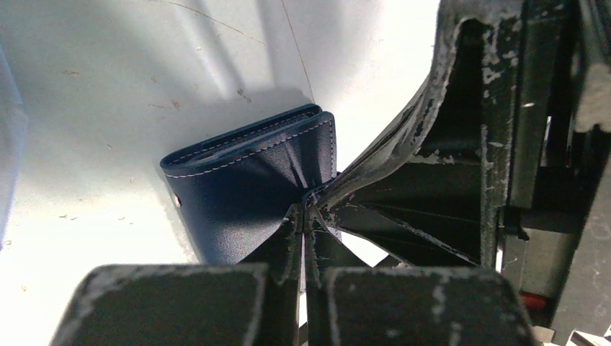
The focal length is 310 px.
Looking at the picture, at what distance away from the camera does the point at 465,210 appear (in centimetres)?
10.0

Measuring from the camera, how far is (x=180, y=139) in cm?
12.0

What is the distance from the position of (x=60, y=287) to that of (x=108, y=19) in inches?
4.01

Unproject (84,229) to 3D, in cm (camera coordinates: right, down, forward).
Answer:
(-8.4, 2.1, 11.5)

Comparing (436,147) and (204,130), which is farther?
(204,130)

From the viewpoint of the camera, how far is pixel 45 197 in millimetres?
104

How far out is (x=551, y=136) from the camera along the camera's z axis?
0.07 metres

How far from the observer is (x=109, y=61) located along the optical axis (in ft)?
0.32

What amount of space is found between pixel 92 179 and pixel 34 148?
1.9cm

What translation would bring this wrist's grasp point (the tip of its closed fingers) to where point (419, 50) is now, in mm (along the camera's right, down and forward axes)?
(64, -88, 22)

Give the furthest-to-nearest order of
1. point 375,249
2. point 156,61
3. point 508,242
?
point 375,249
point 156,61
point 508,242

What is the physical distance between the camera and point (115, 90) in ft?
0.33

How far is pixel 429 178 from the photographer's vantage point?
99 mm

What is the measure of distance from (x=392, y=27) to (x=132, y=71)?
11.9cm

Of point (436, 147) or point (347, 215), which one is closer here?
point (436, 147)

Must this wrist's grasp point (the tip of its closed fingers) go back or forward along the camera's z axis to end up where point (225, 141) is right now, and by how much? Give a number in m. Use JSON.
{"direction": "back", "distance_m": 0.021}

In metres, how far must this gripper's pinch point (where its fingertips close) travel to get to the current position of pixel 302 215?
0.02

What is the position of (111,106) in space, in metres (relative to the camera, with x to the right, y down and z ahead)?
(-0.065, -0.022, 0.102)

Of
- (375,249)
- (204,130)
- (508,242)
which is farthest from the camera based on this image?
(375,249)

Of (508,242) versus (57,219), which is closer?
(508,242)

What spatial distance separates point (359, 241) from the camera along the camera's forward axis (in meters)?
0.23

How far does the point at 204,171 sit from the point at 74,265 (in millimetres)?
64

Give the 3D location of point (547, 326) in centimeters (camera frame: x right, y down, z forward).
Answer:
(6.4, 4.1, 8.3)

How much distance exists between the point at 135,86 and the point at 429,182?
10.2 centimetres

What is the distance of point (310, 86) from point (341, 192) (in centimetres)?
5.3

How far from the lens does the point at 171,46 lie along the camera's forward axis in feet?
0.34

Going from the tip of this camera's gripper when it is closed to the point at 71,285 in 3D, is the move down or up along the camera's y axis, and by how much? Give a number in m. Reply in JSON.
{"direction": "down", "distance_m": 0.025}
